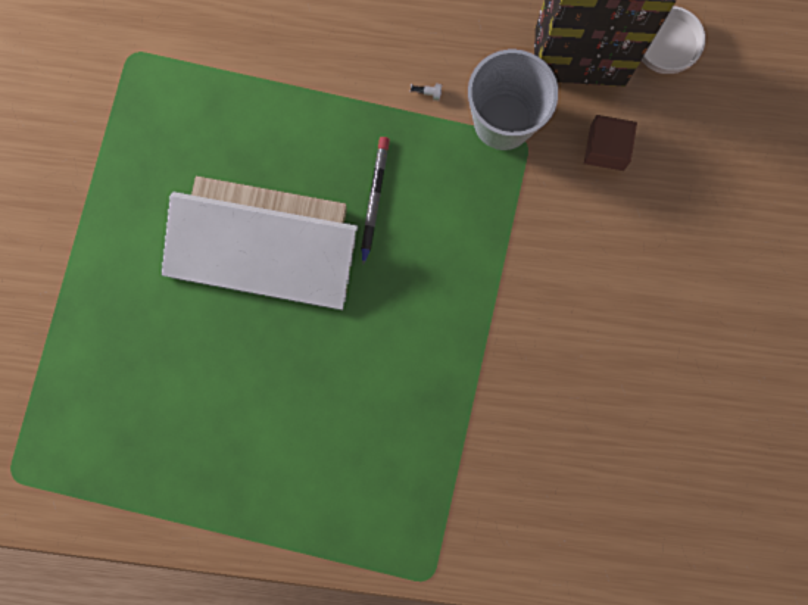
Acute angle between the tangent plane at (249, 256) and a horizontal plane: 30°
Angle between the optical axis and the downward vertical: 9°
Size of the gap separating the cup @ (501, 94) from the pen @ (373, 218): 7.4 cm
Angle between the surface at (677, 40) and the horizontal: 0°
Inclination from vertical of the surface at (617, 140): 90°
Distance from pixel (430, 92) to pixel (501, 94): 6.2 cm
